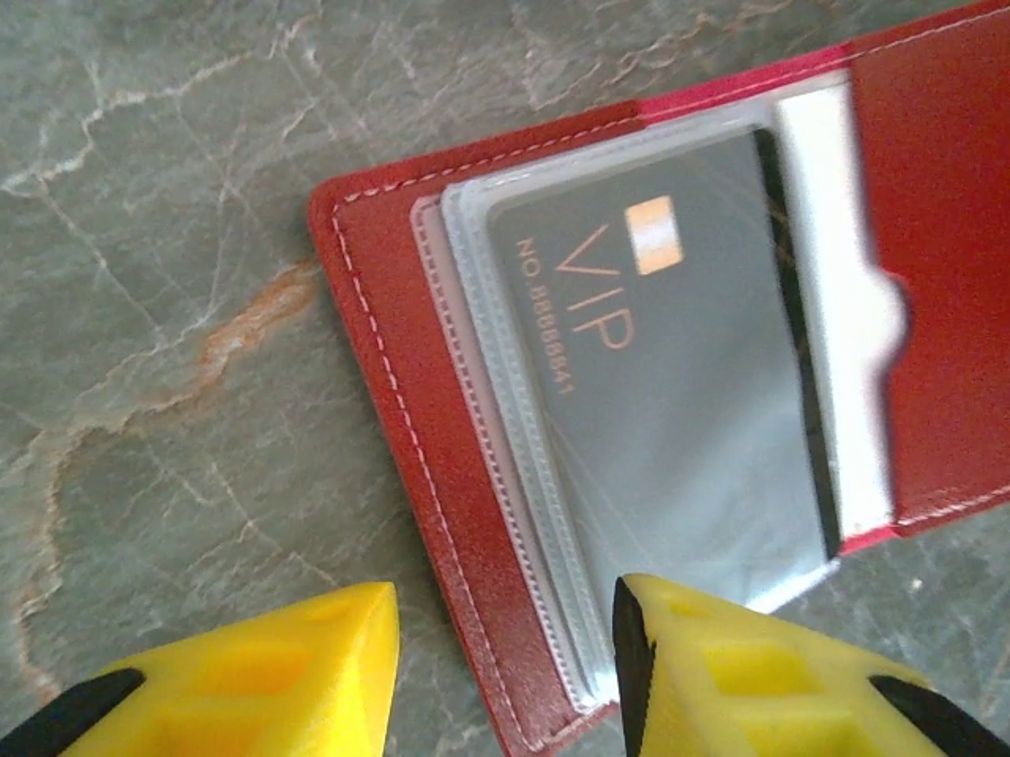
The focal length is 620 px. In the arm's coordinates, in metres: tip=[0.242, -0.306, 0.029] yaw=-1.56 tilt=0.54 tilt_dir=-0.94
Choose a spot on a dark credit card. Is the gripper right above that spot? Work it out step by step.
Dark credit card: pixel (663, 363)
Going straight down, the gripper lands at: (480, 583)
Error right in the image ≈ 0.030 m
Error up in the image ≈ 0.036 m
Image right, in the arm's axes = (cos(yaw), sin(yaw)) = (cos(-1.56), sin(-1.56)) = (0.011, -1.000)
Image up, in the arm's axes = (-sin(yaw), cos(yaw)) = (1.000, 0.011)
Move = error right × image right + error up × image up = 0.030 × (0.011, -1.000) + 0.036 × (1.000, 0.011) = (0.036, -0.030) m
New position = tip + move = (0.242, -0.306) + (0.036, -0.030) = (0.278, -0.336) m
Length of the move = √(0.036² + (-0.030)²) = 0.047 m
Lined up (within 0.02 m)? 0.047 ≥ 0.02, so no
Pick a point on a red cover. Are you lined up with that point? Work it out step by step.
Red cover: pixel (403, 395)
Going straight down, the gripper lands at: (480, 583)
Error right in the image ≈ -0.012 m
Error up in the image ≈ 0.033 m
Image right, in the arm's axes = (cos(yaw), sin(yaw)) = (cos(-1.56), sin(-1.56)) = (0.011, -1.000)
Image up, in the arm's axes = (-sin(yaw), cos(yaw)) = (1.000, 0.011)
Move = error right × image right + error up × image up = -0.012 × (0.011, -1.000) + 0.033 × (1.000, 0.011) = (0.033, 0.012) m
New position = tip + move = (0.242, -0.306) + (0.033, 0.012) = (0.275, -0.294) m
Length of the move = √(0.033² + 0.012²) = 0.035 m
Lined up (within 0.02 m)? 0.035 ≥ 0.02, so no
